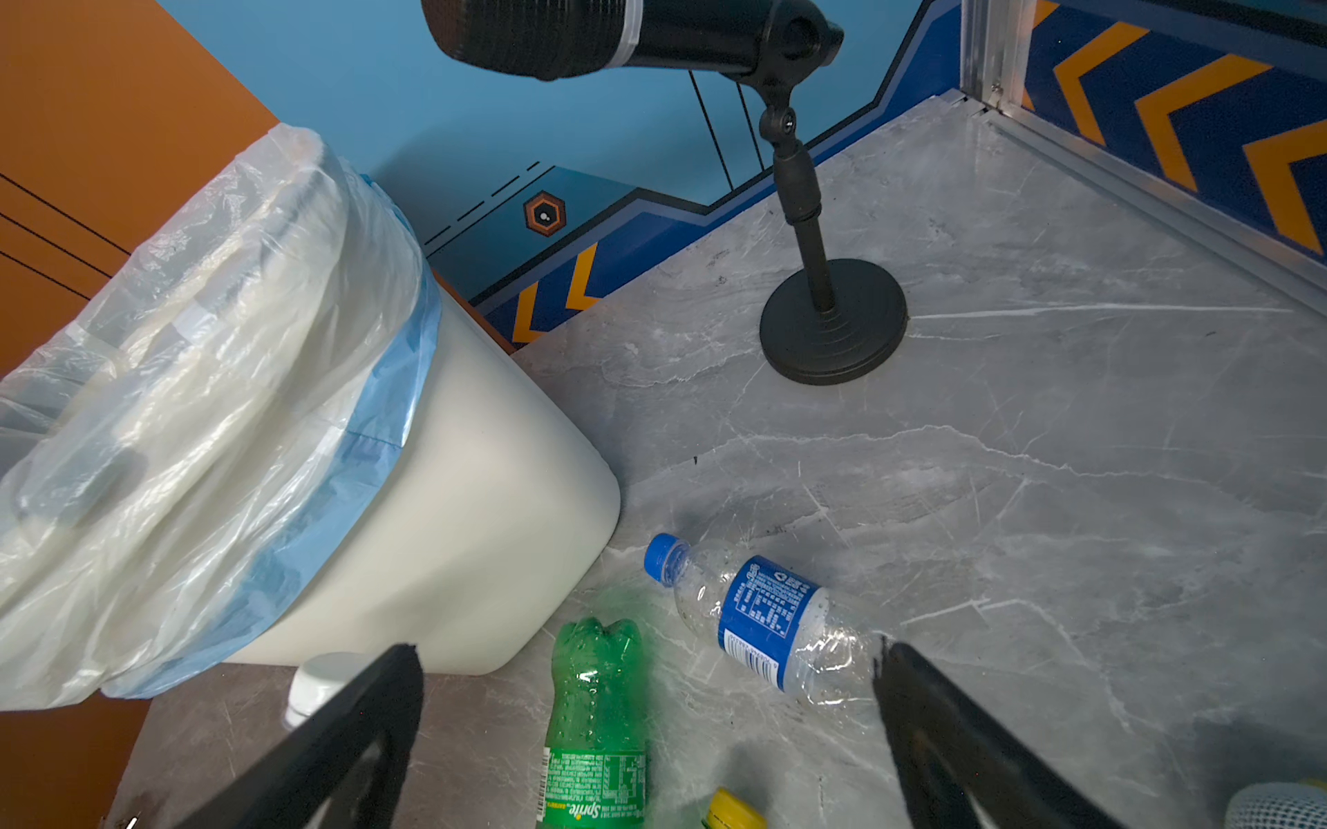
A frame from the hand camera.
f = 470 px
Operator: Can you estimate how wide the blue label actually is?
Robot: Width-wise, the blue label comes in at 4.1 cm.
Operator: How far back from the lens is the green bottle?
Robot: Looking through the camera, the green bottle is about 25.4 cm away.
